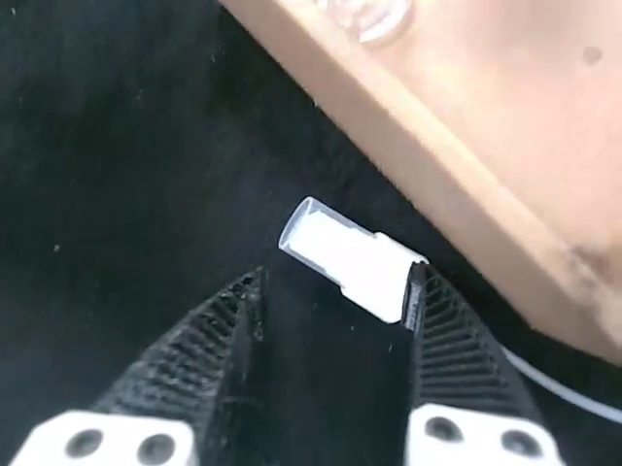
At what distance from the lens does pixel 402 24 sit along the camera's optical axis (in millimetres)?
152

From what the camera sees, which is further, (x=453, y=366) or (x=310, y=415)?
(x=310, y=415)

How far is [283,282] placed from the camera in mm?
153

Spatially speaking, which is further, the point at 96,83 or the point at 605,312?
the point at 96,83

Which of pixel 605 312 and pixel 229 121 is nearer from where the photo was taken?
pixel 605 312

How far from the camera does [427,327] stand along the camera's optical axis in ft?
0.34

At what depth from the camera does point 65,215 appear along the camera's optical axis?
0.16m

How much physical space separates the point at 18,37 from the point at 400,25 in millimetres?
142

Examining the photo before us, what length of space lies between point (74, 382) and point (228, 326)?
0.279ft

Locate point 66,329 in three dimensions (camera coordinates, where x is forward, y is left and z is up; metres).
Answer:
(0.158, 0.086, -0.036)

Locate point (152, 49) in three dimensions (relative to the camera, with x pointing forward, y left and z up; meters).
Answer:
(0.164, 0.057, 0.066)

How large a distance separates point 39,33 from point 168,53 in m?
0.05

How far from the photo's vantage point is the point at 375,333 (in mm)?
148

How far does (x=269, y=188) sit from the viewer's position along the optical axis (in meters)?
0.15

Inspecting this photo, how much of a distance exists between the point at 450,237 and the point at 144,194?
0.351 feet

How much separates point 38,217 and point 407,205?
13.4 cm

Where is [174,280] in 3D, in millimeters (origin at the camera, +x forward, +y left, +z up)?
(154, 46, -18)

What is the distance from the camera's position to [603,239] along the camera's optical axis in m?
0.14

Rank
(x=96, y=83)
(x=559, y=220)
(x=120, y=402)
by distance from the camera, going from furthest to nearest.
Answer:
(x=96, y=83), (x=559, y=220), (x=120, y=402)

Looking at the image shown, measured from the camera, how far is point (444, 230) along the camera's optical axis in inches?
5.56

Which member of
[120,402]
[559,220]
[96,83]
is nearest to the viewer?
[120,402]

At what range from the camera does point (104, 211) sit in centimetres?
15.9

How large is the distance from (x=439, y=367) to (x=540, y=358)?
70mm
